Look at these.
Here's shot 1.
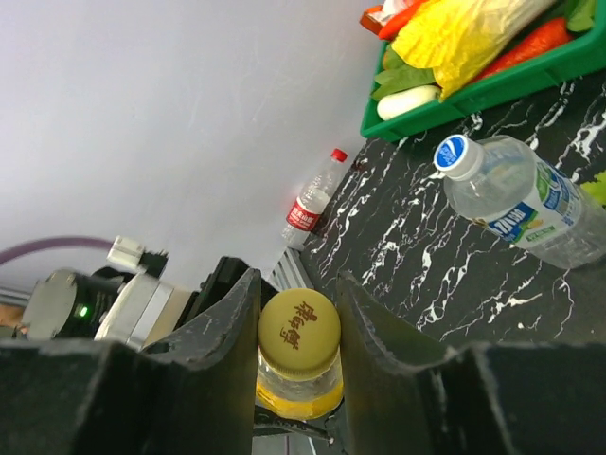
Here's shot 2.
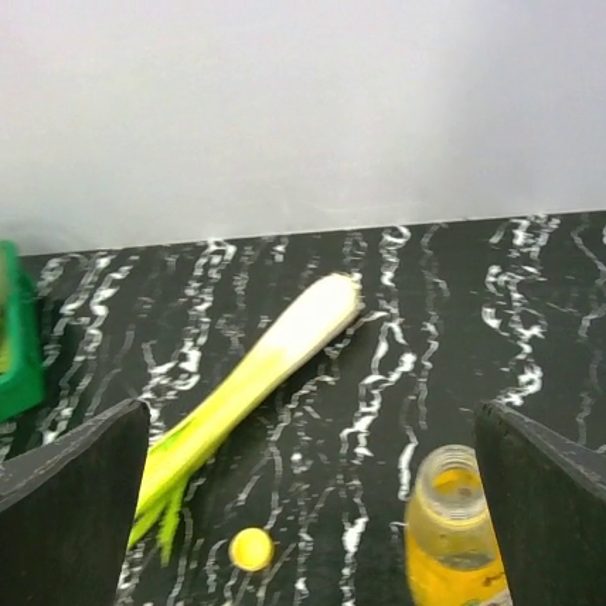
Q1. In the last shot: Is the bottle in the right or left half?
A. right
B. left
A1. A

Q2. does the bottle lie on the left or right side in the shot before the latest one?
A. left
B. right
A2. B

